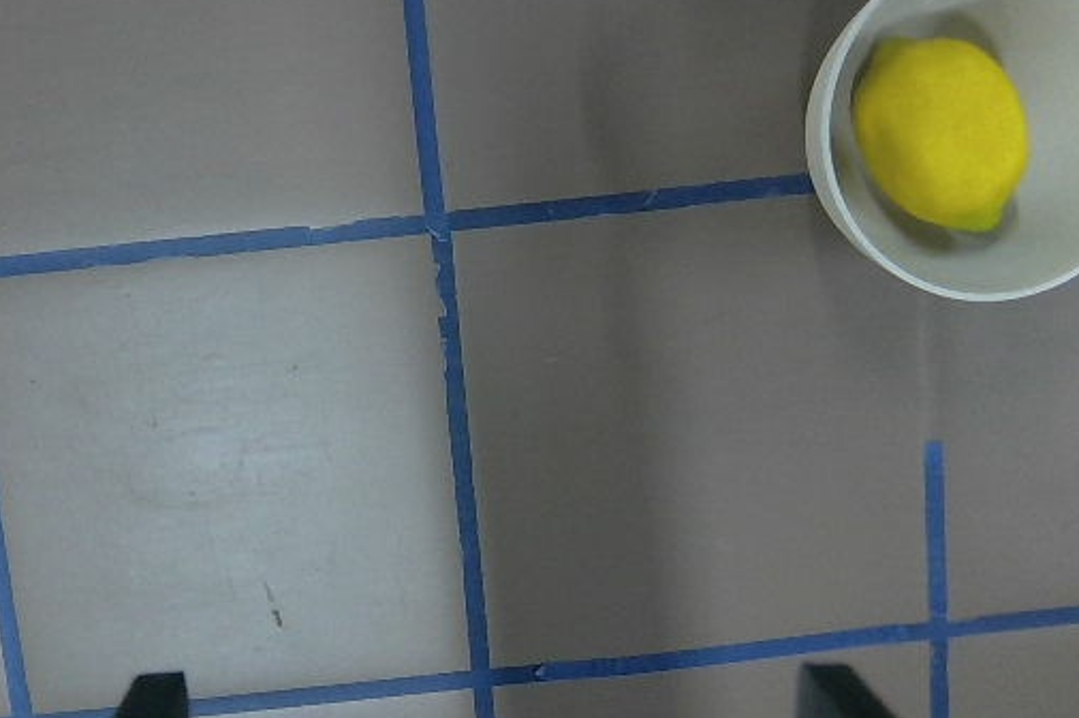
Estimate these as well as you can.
The real width of the lemon is roughly 7.6 centimeters.
Straight-line distance, the bowl seen at (842, 210) to the lemon seen at (939, 135): 6.1 centimeters.
